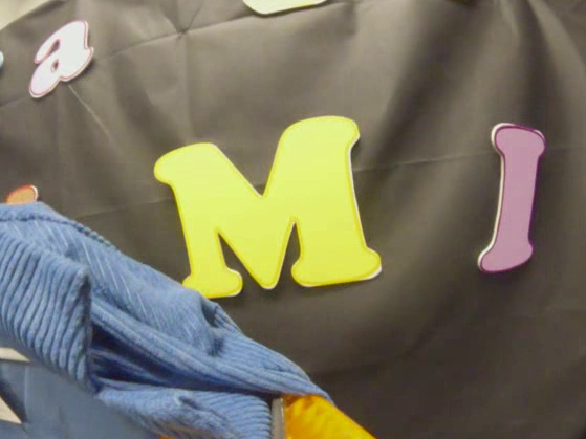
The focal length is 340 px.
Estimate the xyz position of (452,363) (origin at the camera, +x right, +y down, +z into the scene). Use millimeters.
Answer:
(319, 306, 545)

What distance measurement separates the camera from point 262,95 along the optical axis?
21.85 inches

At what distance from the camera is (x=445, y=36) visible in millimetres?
507

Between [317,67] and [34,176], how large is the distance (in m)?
0.66

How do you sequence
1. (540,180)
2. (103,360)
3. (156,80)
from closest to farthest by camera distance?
(103,360), (540,180), (156,80)

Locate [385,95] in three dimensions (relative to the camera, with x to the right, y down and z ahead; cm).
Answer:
(16.1, -24.2, 52.6)

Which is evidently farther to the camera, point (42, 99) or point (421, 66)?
point (42, 99)

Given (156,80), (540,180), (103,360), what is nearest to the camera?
(103,360)

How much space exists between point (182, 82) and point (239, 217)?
32.3 centimetres

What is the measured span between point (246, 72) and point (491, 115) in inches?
17.50

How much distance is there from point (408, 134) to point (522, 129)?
228 millimetres

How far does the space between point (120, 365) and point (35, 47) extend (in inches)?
39.34

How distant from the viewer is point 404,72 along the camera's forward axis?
521mm

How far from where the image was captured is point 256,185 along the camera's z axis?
548 millimetres

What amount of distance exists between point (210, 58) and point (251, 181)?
0.30m

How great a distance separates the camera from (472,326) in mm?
538

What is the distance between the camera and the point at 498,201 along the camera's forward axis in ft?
1.64

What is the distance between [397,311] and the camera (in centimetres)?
53.0

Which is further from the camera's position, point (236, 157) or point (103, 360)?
point (236, 157)

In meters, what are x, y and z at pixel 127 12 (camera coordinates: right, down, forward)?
(-0.372, -0.580, 0.581)

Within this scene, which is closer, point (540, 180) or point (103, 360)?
point (103, 360)

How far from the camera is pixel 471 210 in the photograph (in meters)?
0.51

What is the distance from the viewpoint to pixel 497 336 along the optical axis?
53.8cm
